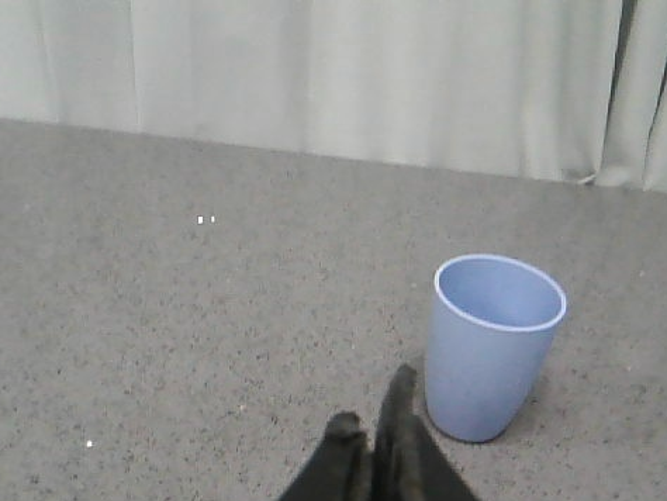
Can you estimate how wide the blue cup actually is (centimeters)? Answer: 7cm
What's the depth of the blue cup in this frame (centimeters)? Answer: 38cm
What's the span of the blue cup along its longest direction (centimeters)? Answer: 12cm
